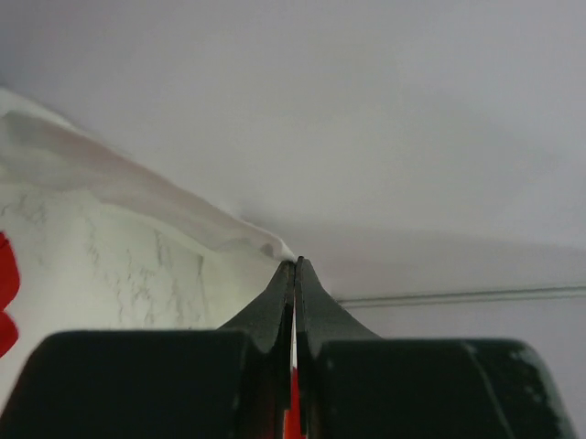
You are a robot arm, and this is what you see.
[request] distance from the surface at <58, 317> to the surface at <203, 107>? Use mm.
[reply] The distance is about 266 mm.
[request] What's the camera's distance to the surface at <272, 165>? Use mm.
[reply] Roughly 439 mm from the viewpoint.
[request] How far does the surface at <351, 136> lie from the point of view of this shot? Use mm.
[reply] Depth: 380 mm.
